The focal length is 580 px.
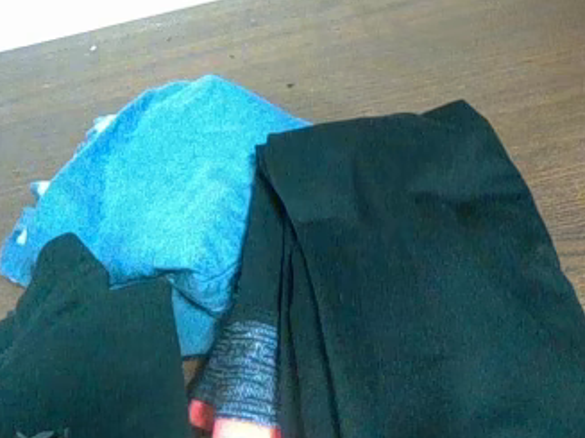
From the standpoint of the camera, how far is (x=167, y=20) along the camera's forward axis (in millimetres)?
569

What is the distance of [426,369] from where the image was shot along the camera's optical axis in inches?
7.21

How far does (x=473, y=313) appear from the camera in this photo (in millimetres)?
196

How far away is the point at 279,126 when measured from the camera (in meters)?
0.32

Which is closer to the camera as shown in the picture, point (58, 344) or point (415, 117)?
point (58, 344)

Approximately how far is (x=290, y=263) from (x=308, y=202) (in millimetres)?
33

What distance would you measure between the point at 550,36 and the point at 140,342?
0.36m

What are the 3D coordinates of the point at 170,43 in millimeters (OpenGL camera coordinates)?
(-105, 153, -532)

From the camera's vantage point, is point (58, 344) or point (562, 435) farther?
point (58, 344)

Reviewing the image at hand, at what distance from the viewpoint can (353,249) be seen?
0.23 metres

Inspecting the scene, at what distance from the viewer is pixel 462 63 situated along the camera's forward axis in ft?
1.36

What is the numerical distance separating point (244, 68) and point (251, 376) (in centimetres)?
31.8

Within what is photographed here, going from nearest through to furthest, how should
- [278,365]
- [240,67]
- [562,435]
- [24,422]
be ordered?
[562,435] < [278,365] < [24,422] < [240,67]

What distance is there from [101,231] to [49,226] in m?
0.03

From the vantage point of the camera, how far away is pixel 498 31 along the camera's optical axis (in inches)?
17.20

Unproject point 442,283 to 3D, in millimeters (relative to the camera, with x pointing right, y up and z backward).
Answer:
(55, -23, -206)

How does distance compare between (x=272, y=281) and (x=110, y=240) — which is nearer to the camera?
(x=272, y=281)

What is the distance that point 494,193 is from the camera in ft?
0.82

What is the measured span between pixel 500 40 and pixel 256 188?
0.25m

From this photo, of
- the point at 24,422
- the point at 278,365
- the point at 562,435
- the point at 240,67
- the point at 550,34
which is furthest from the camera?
the point at 240,67

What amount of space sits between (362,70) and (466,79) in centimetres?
7.9

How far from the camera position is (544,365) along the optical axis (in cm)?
18.4

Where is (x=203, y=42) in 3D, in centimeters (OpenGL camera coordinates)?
(-7.6, 15.3, -52.3)
